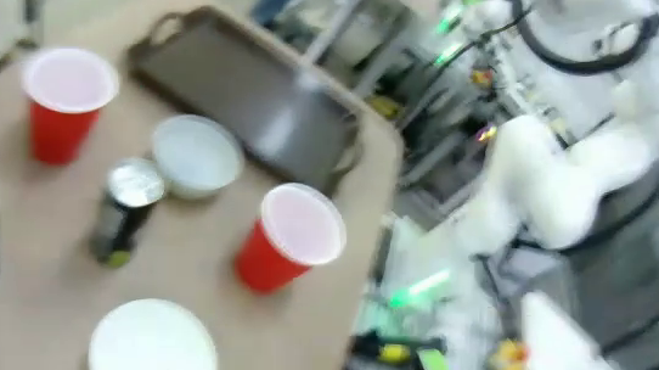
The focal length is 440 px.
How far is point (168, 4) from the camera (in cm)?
76.4
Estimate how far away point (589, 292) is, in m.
2.53
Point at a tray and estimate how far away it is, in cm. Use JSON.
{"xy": [209, 68], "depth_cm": 70.2}
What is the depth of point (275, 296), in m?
0.52
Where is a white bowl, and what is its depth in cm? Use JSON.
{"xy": [198, 157], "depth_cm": 57.4}
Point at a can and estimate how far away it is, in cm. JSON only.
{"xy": [134, 190], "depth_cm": 36.6}
